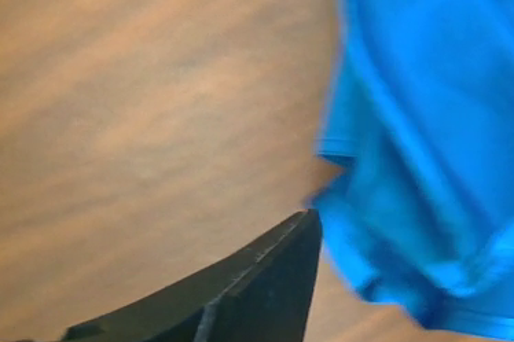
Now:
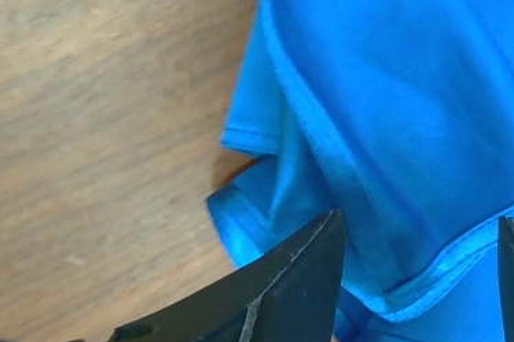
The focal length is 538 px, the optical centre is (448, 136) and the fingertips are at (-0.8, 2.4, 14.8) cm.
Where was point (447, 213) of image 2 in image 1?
[500, 197]
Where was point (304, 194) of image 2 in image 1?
[380, 184]
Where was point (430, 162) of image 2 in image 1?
[486, 155]
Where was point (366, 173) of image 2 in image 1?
[434, 164]
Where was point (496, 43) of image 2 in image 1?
out of view
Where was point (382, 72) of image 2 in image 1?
[441, 82]
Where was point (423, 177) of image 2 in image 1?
[480, 167]
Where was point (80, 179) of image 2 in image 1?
[214, 190]
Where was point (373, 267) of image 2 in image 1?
[441, 248]
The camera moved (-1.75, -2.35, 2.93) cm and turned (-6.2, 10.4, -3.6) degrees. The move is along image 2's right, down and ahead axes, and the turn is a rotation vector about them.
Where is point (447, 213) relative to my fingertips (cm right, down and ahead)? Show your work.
Match in image 1: (500, 197)
Lens distortion: small
Corrected for the turn = (500, 197) rotated by (6.2, -10.4, 3.6) degrees = (400, 138)
Shift in y = 138 - 213 = -75 px
Pixels from centre = 138 - 136 = 2 px
Depth = (focal length · move down - pixels from centre · move ahead) / shift = (538 · (-2.35) - 2 · 2.93) / (-75) = (-1264.3 - 5.86) / (-75) = -1270.16 / (-75) = 16.9 cm
Right of the camera = (x - centre x) · depth / focal length = (447 - 448) · 16.9 / 538 = 0.0 cm
Down from the camera = (y - centre y) · depth / focal length = (213 - 136) · 16.9 / 538 = 2.4 cm
Offset = (right, down, depth) - fingertips = (0.0, 2.4, 16.9) - (-0.8, 2.4, 14.8) = (0.8, 0.0, 2.1) cm
Would the fingertips close on that exact spot? maybe
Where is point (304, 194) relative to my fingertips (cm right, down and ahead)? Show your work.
Match in image 1: (380, 184)
Lens distortion: small
Corrected for the turn = (380, 184) rotated by (6.2, -10.4, 3.6) degrees = (277, 119)
Shift in y = 119 - 194 = -75 px
Pixels from centre = 119 - 136 = -17 px
Depth = (focal length · move down - pixels from centre · move ahead) / shift = (538 · (-2.35) - (-17) · 2.93) / (-75) = (-1264.3 - (-49.81)) / (-75) = -1214.49 / (-75) = 16.2 cm
Right of the camera = (x - centre x) · depth / focal length = (304 - 448) · 16.2 / 538 = -4.3 cm
Down from the camera = (y - centre y) · depth / focal length = (194 - 136) · 16.2 / 538 = 1.7 cm
Offset = (right, down, depth) - fingertips = (-4.3, 1.7, 16.2) - (-0.8, 2.4, 14.8) = (-3.5, -0.7, 1.4) cm
Would the fingertips close on that exact spot? maybe
